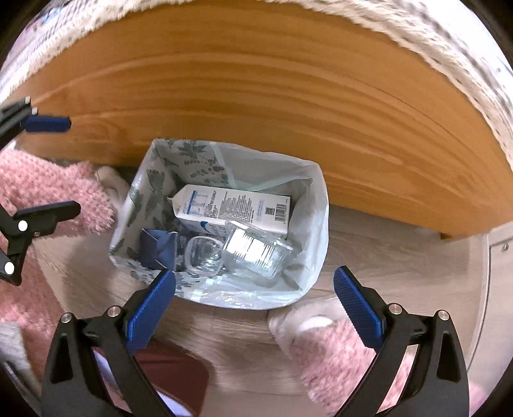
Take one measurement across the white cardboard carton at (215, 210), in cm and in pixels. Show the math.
Real size ≈ 20.9 cm
Edges: (172, 205), (288, 219)
Size in the image = √((288 − 172)² + (219 − 205)²) = 117 px
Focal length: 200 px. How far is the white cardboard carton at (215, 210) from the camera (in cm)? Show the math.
Depth = focal length × real size ÷ size in the image = 200 × 20.9 ÷ 117 = 35.7 cm
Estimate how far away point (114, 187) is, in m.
0.350
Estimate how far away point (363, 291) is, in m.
0.078
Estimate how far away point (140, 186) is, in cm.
25.1
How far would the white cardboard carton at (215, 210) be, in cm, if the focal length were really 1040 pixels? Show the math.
Depth = focal length × real size ÷ size in the image = 1040 × 20.9 ÷ 117 = 185.8 cm
